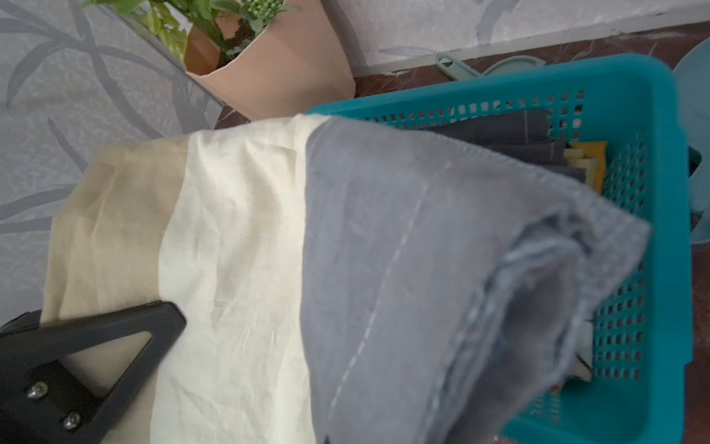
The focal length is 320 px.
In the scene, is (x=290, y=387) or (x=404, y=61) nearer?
(x=290, y=387)

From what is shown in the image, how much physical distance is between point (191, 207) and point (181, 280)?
0.039 metres

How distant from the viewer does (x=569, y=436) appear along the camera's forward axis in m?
0.181

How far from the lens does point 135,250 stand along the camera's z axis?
0.581ft

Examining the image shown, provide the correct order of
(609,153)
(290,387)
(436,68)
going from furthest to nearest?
(436,68) → (609,153) → (290,387)

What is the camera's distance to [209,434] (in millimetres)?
170

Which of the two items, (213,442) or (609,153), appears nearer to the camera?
(213,442)

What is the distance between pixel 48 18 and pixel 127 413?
0.662 m

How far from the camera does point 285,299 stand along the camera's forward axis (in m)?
0.174

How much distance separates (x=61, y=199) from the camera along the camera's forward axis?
0.581 m

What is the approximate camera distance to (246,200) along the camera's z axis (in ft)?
0.604

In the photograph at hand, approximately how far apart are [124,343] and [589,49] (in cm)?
50.0

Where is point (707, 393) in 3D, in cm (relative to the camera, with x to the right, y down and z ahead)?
(26.1, 11.8, 22.6)

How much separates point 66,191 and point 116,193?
1.781ft

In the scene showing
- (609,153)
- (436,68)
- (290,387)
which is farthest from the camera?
(436,68)

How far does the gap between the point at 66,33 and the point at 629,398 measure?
0.852 meters

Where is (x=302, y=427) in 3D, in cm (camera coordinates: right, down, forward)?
(-2.6, 9.6, 15.8)

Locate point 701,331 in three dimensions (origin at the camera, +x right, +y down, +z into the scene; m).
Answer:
(0.270, 0.080, 0.240)

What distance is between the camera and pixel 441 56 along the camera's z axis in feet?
1.553

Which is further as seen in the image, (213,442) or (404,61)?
(404,61)

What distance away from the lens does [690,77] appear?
29.9cm

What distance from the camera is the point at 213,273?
0.183 metres

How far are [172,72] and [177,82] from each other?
0.063 ft
